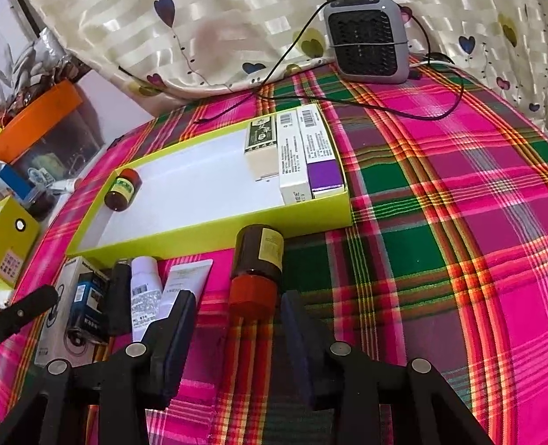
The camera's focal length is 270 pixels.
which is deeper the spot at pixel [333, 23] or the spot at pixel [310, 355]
The spot at pixel [333, 23]

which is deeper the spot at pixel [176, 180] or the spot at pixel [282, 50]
The spot at pixel [282, 50]

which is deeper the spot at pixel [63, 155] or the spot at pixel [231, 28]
The spot at pixel [63, 155]

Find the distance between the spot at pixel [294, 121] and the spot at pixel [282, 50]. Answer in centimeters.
30.2 centimeters

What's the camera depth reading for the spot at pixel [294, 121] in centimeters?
25.1 centimeters

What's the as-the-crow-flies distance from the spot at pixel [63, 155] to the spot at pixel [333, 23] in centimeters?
60.6 centimeters

